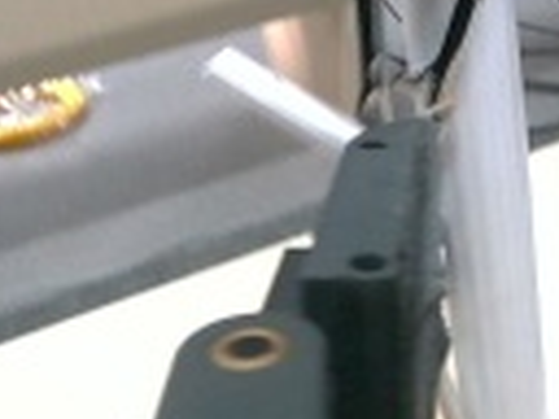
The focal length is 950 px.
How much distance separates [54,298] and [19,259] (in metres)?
0.156

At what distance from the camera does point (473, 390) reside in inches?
7.89

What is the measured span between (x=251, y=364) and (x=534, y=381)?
0.476 ft

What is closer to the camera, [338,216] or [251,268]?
[338,216]

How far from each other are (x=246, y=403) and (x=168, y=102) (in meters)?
2.219

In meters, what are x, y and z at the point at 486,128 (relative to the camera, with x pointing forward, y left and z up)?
(0.166, -0.037, 0.014)

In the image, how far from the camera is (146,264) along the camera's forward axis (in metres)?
1.695

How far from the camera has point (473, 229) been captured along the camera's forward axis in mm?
177

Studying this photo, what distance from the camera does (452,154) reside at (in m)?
0.170

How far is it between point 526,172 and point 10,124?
6.849 ft

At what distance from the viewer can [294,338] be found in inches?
2.82

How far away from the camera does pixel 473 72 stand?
16.0cm

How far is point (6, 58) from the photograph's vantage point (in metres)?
1.556

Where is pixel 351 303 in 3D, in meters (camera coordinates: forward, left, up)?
(0.076, -0.006, -0.007)

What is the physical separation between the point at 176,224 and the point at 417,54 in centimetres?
164.6

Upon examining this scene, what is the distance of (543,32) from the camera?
6.563ft

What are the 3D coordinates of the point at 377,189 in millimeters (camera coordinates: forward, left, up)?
(90, -10, 2)

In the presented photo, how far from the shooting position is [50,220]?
188.4cm

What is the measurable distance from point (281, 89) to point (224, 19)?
4.900 ft
